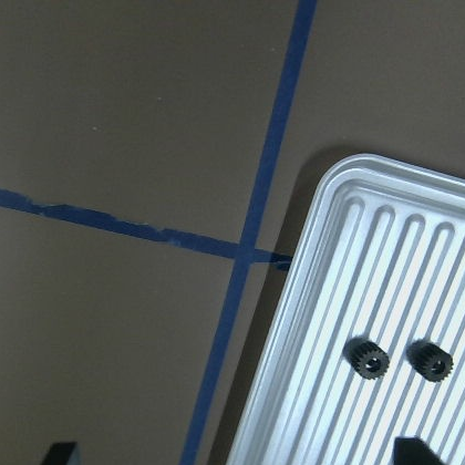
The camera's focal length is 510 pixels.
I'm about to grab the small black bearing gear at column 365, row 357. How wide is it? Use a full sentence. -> The real-world width of the small black bearing gear at column 365, row 357 is close to 28 mm.
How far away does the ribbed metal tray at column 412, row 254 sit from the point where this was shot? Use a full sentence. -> Relative to the camera, the ribbed metal tray at column 412, row 254 sits at a depth of 318 mm.
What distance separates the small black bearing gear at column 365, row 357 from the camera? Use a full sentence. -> Seen from the camera, the small black bearing gear at column 365, row 357 lies at a depth of 319 mm.
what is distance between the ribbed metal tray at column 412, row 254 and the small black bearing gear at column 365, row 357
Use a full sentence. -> The estimated distance from the small black bearing gear at column 365, row 357 to the ribbed metal tray at column 412, row 254 is 70 mm.
